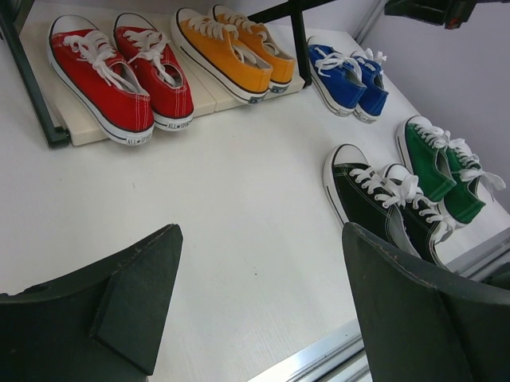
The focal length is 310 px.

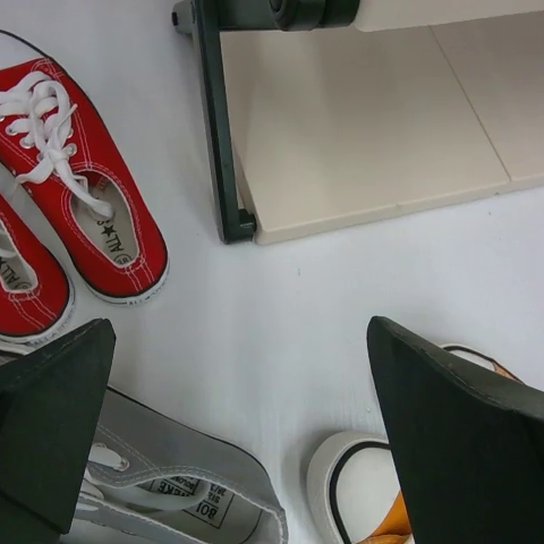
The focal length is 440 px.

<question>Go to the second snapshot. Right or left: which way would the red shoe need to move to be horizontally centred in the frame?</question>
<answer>Right.</answer>
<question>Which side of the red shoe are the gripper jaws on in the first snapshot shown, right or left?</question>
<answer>Right.</answer>
